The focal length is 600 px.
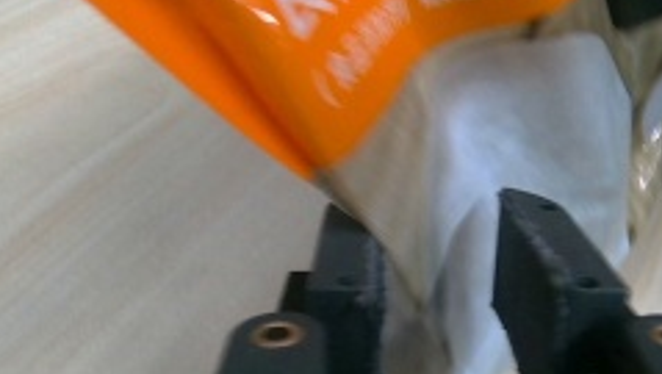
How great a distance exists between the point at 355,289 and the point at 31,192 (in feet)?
0.425

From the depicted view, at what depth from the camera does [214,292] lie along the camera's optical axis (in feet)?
0.538

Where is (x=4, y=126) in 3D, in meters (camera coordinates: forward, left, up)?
(0.186, 0.095, 0.018)

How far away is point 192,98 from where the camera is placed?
20.4 cm

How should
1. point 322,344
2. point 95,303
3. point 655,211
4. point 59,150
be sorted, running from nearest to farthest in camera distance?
point 322,344, point 95,303, point 59,150, point 655,211

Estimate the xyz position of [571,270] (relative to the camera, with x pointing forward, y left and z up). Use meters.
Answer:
(0.076, -0.032, -0.011)

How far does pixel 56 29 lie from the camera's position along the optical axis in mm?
213

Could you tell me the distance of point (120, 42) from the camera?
0.214 m

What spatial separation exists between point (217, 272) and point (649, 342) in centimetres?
12.2

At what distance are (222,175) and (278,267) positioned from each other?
1.38 inches

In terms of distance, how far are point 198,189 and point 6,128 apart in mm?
58

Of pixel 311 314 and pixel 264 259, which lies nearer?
pixel 311 314

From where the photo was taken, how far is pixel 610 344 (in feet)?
0.236

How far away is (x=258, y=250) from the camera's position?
0.173m

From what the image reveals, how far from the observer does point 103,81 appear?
0.202 meters

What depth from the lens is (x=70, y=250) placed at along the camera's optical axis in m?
0.165

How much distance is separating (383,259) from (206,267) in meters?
0.089

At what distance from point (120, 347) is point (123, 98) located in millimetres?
84

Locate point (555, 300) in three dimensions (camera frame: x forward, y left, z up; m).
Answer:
(0.074, -0.028, -0.014)

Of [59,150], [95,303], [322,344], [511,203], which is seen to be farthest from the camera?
[59,150]

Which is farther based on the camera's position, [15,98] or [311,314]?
[15,98]

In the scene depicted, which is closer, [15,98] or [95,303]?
[95,303]

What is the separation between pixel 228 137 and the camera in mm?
197
